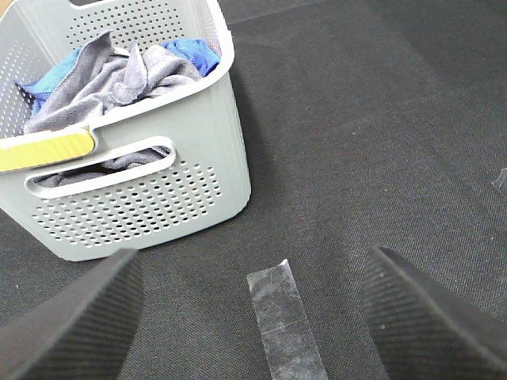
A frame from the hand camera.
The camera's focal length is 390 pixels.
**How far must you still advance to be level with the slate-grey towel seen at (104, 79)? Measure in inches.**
14.5 inches

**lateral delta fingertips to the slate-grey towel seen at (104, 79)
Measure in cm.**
16.7 centimetres left

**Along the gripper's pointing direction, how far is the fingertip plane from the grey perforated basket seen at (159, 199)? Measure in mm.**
229 millimetres

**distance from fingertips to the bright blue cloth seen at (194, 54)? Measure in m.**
0.432 metres

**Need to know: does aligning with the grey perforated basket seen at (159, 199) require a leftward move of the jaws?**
yes

